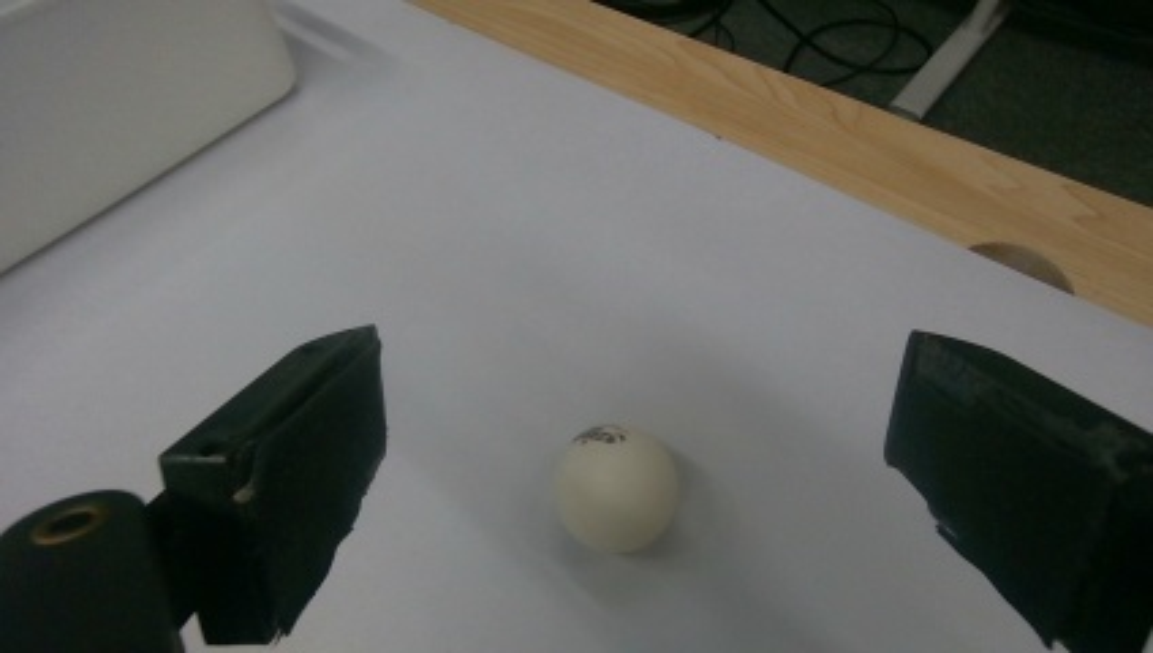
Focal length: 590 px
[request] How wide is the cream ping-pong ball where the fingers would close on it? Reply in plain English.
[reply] The breadth of the cream ping-pong ball is about 3.8 cm.
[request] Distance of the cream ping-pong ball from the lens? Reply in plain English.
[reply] As far as I can tell, the cream ping-pong ball is 17.6 cm from the camera.
